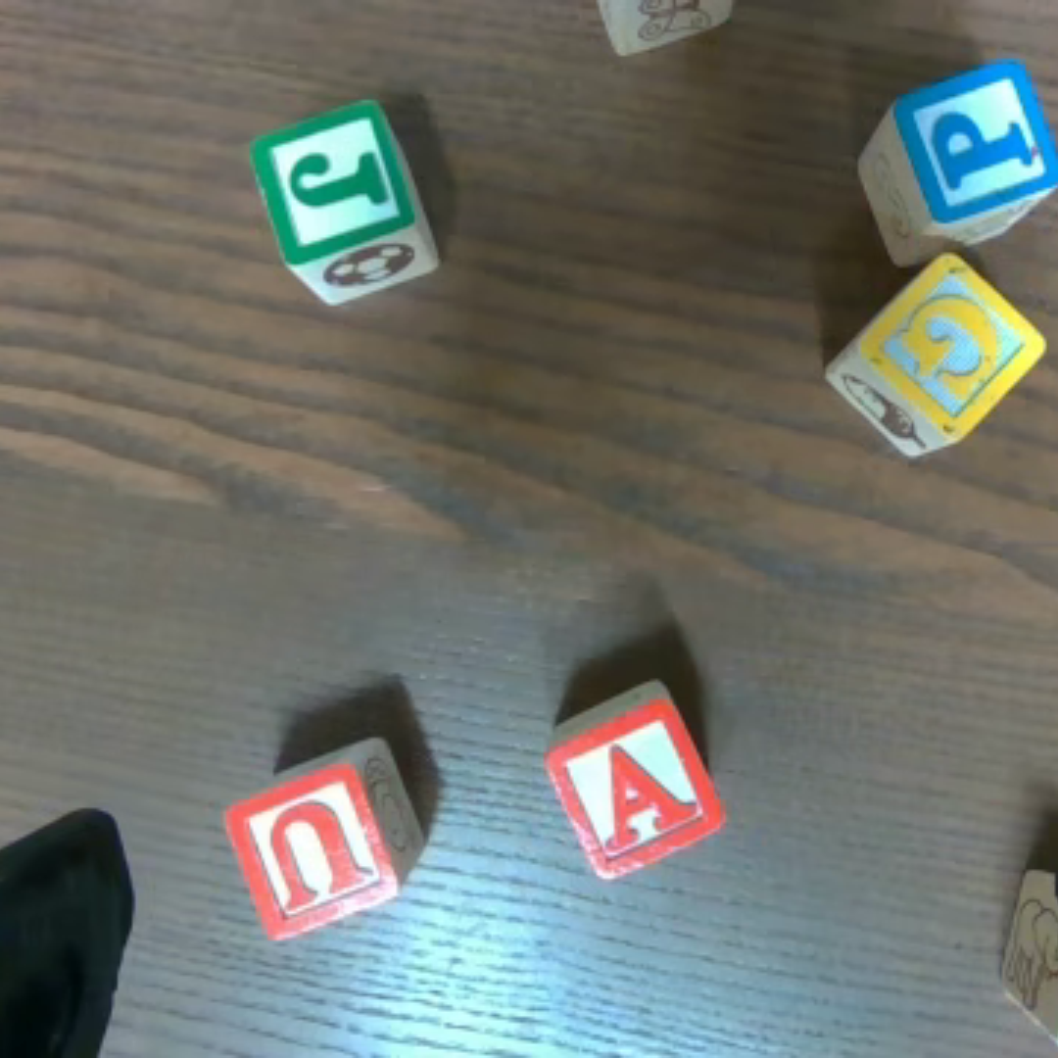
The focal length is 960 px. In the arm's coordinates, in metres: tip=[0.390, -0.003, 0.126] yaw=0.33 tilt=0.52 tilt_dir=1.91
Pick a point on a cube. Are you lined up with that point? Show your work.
Cube: at (627, 792)
Where the gripper would land: (581, 719)
Gap right in the picture ≈ 0.009 m
Gap up in the picture ≈ -0.014 m
Picture right, in the arm's axes = (cos(yaw), sin(yaw)) = (cos(0.33), sin(0.33)) = (0.946, 0.324)
Picture up, in the arm's axes = (-sin(yaw), cos(yaw)) = (-0.324, 0.946)
Move = gap right * picture right + gap up * picture up = 0.009 * (0.946, 0.324) + (-0.014) * (-0.324, 0.946) = (0.013, -0.010) m
Target = tip + move = (0.390, -0.003) + (0.013, -0.010) = (0.403, -0.013) m
Distance to move = sqrt(0.013^2 + (-0.010)^2) = 0.016 m
Lined up (within 0.02 m)? 0.016 < 0.02, so yes
